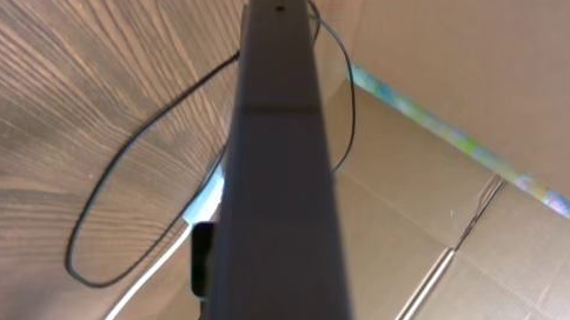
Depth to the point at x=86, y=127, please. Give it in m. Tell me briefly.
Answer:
0.291 m or so.
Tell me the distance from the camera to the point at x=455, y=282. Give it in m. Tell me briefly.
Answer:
Roughly 0.897 m from the viewpoint.
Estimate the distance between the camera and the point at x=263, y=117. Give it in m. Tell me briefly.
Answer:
Estimated at 0.073 m.
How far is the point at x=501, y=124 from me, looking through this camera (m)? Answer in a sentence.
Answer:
It's about 0.813 m away.
